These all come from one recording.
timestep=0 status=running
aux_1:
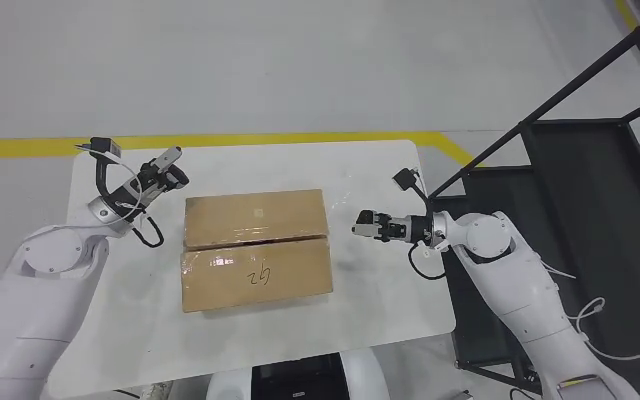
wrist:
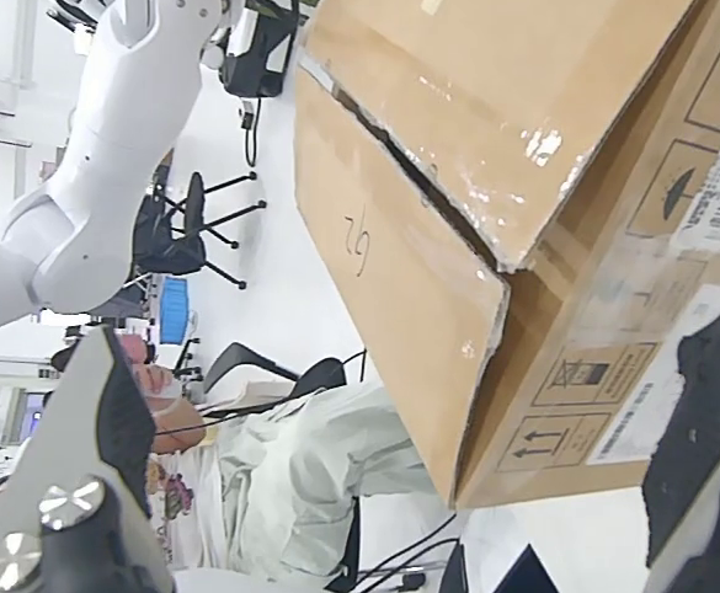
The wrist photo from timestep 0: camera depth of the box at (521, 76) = 19.3 centimeters.
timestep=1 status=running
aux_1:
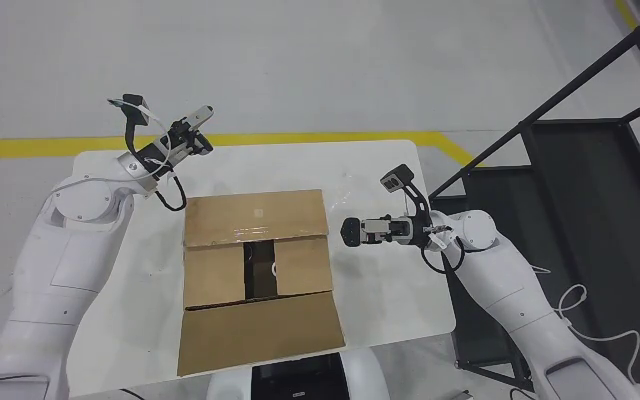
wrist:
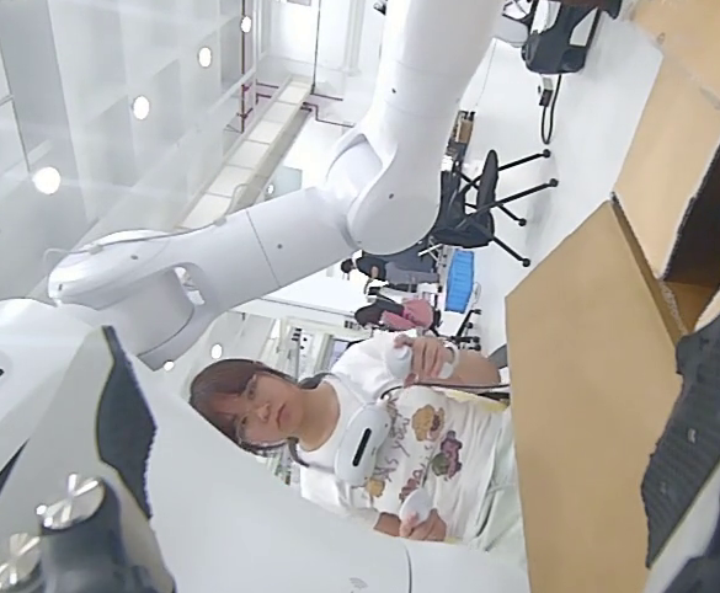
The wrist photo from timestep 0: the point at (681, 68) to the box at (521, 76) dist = 5.9 centimeters.
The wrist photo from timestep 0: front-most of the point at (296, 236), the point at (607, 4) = The point at (607, 4).
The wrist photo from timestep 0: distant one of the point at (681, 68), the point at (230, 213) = The point at (230, 213).
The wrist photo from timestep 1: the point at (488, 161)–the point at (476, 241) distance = 46.6 centimeters.
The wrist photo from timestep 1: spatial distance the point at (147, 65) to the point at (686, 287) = 666.3 centimeters.
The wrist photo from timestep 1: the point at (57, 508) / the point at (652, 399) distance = 27.7 centimeters.
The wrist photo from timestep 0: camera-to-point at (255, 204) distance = 341.1 centimeters.
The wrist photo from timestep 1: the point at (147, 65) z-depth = 609.8 centimeters.
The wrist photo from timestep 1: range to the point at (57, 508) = 8.2 centimeters.
